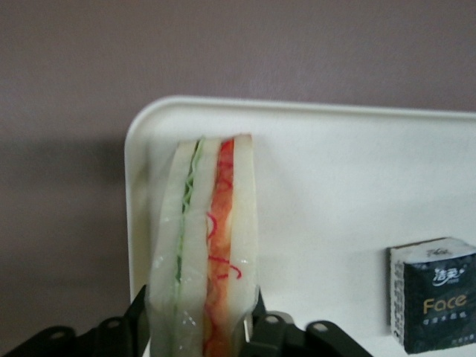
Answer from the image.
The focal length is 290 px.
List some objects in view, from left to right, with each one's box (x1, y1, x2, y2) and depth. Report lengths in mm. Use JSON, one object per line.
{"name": "white tray", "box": [125, 97, 476, 357], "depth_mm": 196}
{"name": "black tissue pack", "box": [390, 238, 476, 353], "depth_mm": 180}

